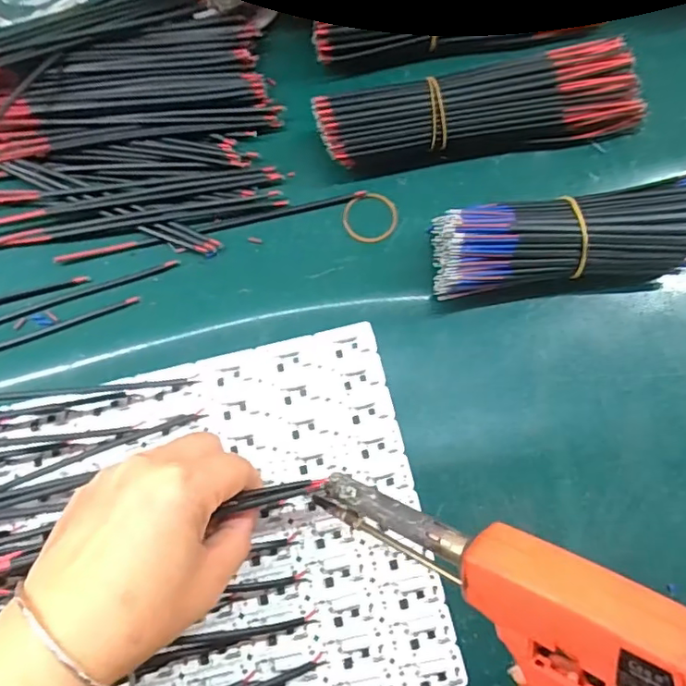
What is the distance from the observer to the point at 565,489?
0.313 meters

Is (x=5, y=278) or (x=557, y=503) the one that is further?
(x=5, y=278)

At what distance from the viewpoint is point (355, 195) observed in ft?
1.172

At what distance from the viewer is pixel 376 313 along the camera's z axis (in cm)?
33.6

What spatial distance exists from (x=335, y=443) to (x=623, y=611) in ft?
0.543

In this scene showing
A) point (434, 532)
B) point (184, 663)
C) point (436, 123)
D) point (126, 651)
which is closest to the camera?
point (126, 651)

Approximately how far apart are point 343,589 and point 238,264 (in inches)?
7.65

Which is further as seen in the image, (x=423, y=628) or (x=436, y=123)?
(x=436, y=123)

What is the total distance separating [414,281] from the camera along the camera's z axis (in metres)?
0.342

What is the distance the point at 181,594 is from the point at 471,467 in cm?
16.7

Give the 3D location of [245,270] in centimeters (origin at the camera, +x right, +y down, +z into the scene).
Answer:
(-5.9, -4.4, 34.5)

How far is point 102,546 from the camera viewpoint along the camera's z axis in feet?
0.713

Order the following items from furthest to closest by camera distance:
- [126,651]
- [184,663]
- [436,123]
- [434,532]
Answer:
[436,123] → [184,663] → [434,532] → [126,651]

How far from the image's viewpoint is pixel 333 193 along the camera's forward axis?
0.359m

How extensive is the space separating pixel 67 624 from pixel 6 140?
0.959ft

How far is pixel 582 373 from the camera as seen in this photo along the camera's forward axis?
1.066 ft

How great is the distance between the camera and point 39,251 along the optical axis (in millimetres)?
345

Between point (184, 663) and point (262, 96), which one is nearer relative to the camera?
point (184, 663)

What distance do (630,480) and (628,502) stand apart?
0.012m

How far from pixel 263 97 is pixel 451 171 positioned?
13.0 cm

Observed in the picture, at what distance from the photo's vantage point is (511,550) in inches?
8.42

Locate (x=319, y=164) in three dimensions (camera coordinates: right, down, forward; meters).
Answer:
(-0.015, -0.114, 0.361)

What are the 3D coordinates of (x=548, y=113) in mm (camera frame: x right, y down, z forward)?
(125, -140, 344)
